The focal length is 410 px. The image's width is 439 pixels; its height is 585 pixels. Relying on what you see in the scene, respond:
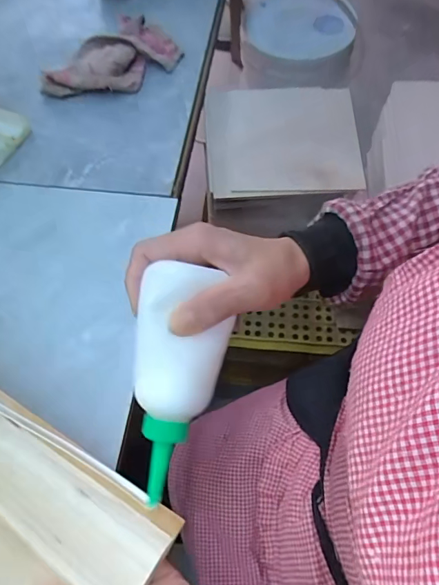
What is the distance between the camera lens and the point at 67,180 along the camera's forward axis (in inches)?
18.96

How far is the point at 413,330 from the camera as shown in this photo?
7.92 inches

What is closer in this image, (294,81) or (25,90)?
(25,90)

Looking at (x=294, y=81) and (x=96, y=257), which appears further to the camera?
(x=294, y=81)

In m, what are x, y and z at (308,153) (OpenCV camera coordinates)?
(0.117, -0.183, 0.543)

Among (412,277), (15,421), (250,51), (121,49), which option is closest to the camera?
(412,277)

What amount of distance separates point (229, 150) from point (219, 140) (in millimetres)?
19

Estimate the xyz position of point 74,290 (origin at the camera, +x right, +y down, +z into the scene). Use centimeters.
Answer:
(-14.9, -0.2, 42.9)

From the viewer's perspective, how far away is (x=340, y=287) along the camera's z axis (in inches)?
13.33

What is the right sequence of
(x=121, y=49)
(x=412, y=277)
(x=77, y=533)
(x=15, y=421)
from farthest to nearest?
(x=121, y=49) → (x=15, y=421) → (x=77, y=533) → (x=412, y=277)

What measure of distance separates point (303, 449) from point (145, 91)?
471mm

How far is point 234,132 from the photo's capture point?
1.764 ft

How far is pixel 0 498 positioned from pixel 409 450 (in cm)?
26.3

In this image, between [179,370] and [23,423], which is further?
[23,423]

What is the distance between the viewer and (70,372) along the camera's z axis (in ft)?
1.257

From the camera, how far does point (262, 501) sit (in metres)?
0.428

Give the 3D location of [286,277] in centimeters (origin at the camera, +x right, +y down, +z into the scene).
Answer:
(4.6, -1.0, 28.2)

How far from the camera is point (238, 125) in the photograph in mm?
542

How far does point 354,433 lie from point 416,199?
0.204 meters

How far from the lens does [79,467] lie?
284 mm

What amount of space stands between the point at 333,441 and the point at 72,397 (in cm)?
23.1

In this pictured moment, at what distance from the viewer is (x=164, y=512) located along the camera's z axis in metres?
0.272

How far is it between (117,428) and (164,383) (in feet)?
0.395
